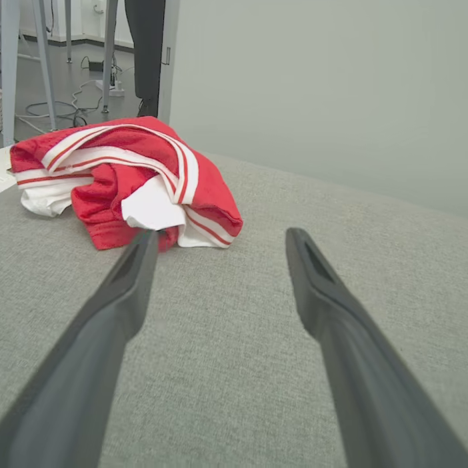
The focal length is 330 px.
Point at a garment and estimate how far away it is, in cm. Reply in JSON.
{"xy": [128, 182], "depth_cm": 27.6}
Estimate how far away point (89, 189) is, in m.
0.289
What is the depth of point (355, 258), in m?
0.313
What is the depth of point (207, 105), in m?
0.711
